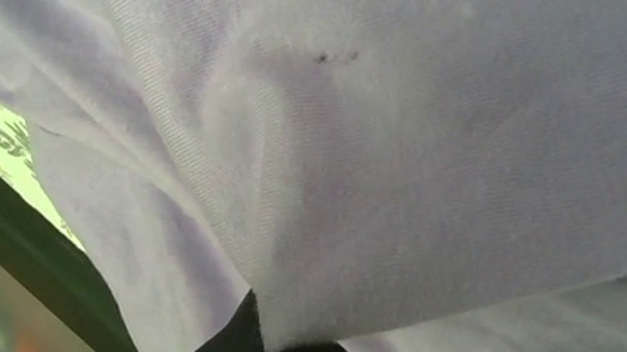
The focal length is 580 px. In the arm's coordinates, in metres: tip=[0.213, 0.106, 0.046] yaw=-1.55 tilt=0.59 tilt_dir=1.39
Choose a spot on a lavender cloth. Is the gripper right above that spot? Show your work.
Lavender cloth: pixel (419, 98)
Where the gripper would land: (345, 210)
Error right in the picture: about 0.024 m
Error up in the picture: about 0.059 m
Picture right, in the arm's axes = (cos(yaw), sin(yaw)) = (cos(-1.55), sin(-1.55)) = (0.021, -1.000)
Picture up, in the arm's axes = (-sin(yaw), cos(yaw)) = (1.000, 0.021)
Move = error right * picture right + error up * picture up = 0.024 * (0.021, -1.000) + 0.059 * (1.000, 0.021) = (0.060, -0.023) m
Goal = tip + move = (0.213, 0.106) + (0.060, -0.023) = (0.273, 0.083) m
Distance to move = sqrt(0.060^2 + (-0.023)^2) = 0.064 m
Lined up (within 0.02 m)? 0.064 >= 0.02, so no
